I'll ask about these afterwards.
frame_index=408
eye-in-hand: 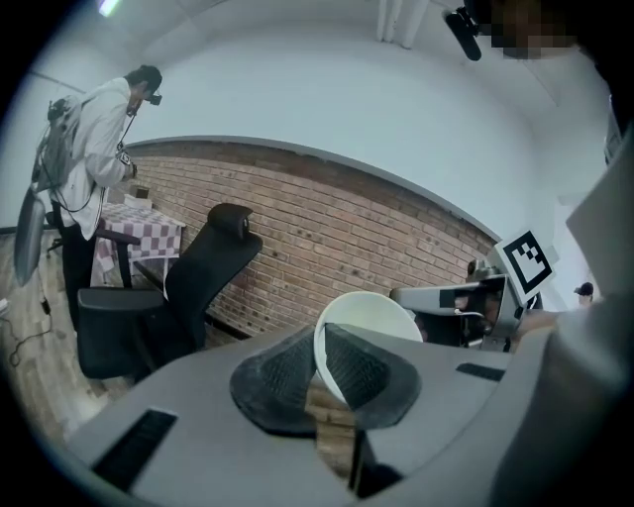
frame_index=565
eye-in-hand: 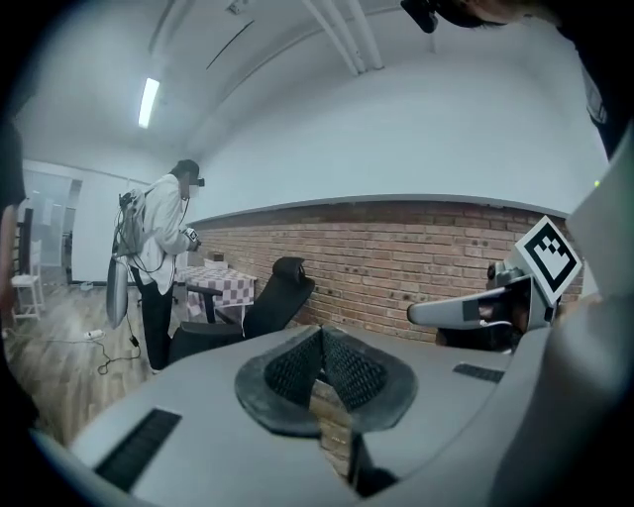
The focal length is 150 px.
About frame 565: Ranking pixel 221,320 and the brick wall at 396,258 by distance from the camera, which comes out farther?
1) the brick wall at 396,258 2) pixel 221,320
2

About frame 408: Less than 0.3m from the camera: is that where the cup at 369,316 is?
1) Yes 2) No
1

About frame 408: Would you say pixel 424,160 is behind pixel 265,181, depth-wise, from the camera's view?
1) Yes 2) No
2

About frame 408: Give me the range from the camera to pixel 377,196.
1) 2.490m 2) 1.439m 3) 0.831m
3

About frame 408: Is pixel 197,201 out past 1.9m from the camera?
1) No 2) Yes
1

